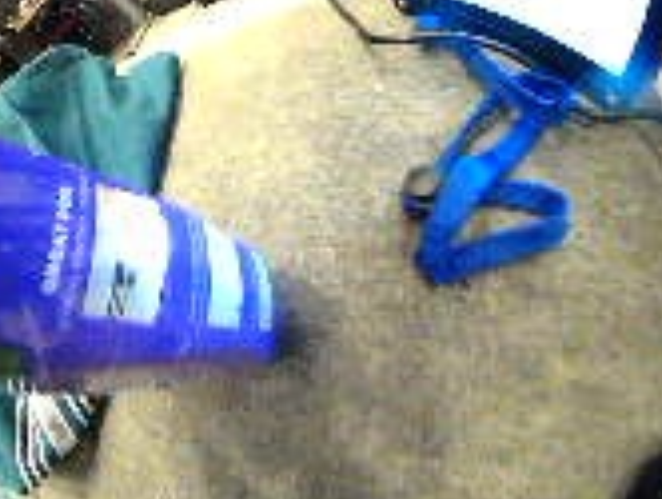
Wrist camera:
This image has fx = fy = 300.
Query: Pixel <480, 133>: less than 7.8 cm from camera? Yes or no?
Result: no
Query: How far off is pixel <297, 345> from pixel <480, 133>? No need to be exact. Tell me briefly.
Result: About 12 cm apart.
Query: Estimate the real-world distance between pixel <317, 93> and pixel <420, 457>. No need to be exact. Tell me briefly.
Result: Estimated: 18 cm.
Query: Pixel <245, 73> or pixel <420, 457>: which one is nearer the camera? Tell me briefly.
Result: pixel <420, 457>
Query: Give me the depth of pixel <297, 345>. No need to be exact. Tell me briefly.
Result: It's about 12 cm away.
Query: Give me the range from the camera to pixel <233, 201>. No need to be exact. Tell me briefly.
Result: Approximately 15 cm.
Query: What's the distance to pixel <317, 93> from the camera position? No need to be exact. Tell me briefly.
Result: It's roughly 16 cm from the lens.
